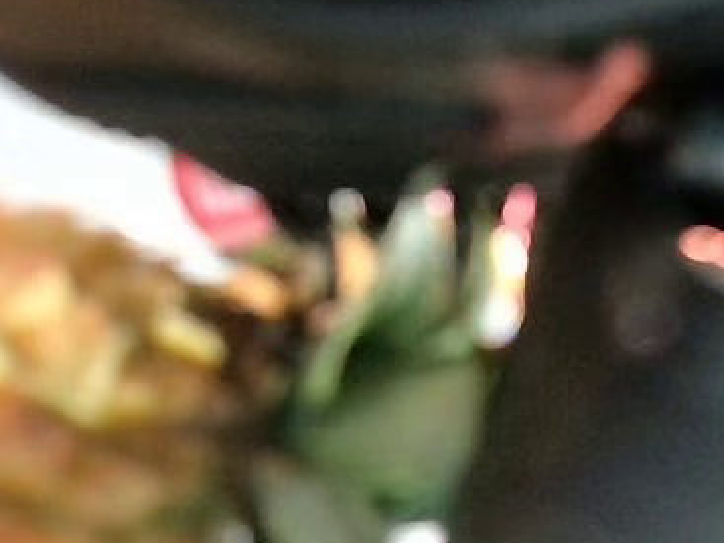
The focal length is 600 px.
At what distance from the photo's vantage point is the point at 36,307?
0.110 metres

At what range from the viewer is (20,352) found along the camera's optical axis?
0.108 meters

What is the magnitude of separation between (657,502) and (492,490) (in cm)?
1.9

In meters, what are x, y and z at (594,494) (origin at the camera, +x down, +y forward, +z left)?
(0.023, 0.057, -0.024)

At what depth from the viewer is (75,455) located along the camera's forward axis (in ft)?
0.347

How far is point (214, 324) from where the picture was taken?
120 mm

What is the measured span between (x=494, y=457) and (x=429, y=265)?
4.0 cm

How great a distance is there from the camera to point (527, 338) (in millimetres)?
65

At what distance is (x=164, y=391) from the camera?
0.112 m

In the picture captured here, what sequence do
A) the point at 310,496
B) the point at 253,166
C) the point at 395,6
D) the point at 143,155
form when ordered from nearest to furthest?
the point at 395,6 → the point at 253,166 → the point at 310,496 → the point at 143,155

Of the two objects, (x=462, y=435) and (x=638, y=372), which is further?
(x=462, y=435)

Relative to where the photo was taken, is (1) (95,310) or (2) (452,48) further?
(1) (95,310)

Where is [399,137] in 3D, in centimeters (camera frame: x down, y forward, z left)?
(-1.4, 6.7, -0.4)

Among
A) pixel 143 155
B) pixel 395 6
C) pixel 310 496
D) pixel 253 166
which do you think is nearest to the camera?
pixel 395 6

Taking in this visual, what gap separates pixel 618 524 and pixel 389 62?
50 millimetres

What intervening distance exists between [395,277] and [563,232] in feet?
0.128

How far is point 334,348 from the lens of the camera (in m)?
0.104

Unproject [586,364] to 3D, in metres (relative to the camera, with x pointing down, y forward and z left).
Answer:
(0.009, 0.058, -0.023)

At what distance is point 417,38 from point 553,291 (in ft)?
0.091

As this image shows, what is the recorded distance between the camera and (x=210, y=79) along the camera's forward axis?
61 millimetres

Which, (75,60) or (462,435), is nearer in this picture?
(75,60)

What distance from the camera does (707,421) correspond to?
0.051 metres
